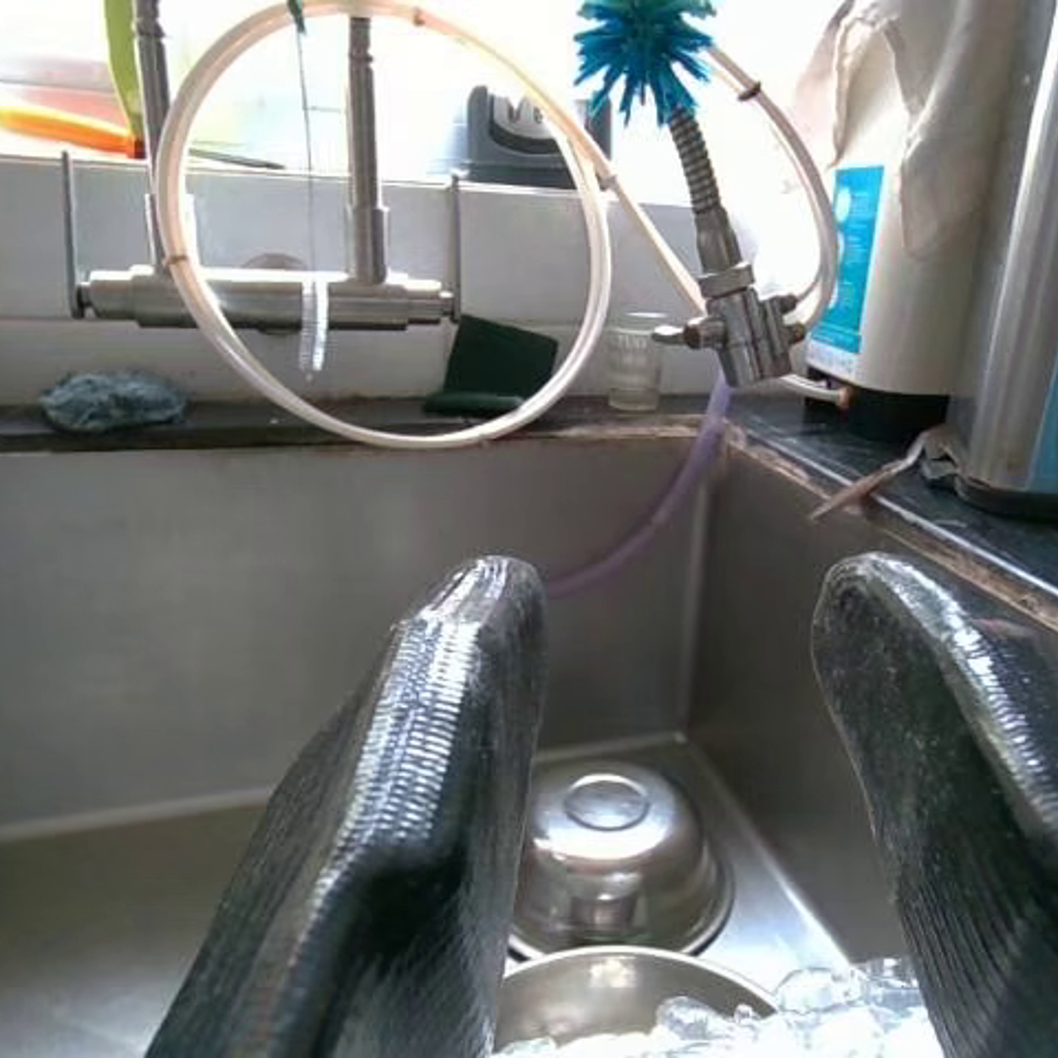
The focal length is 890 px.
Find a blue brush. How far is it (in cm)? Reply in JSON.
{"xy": [635, 45], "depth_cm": 34.5}
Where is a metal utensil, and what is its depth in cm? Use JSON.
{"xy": [563, 997], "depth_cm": 39.7}
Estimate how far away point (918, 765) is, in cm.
7.4
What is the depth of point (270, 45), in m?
0.439
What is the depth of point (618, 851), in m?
0.464
